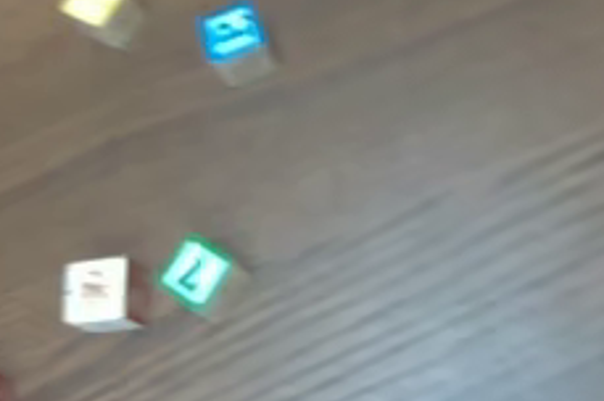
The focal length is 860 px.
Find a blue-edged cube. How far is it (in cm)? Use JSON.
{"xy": [236, 32], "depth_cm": 45.7}
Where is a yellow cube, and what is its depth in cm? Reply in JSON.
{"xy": [101, 3], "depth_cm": 48.8}
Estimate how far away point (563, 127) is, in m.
0.421
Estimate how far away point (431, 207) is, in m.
0.421
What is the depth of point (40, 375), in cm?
43.5
